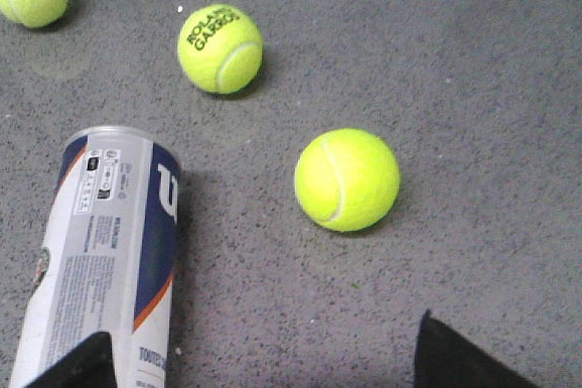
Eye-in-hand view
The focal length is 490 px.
Please check if the fingers are aligned to the tennis ball at (347, 176) within 0.03 m. Write 1 for yes and 0 for no.

0

Along the gripper's pointing direction, how far is the fingertip plane from the tennis ball at (347, 176)?

0.188 m or so.

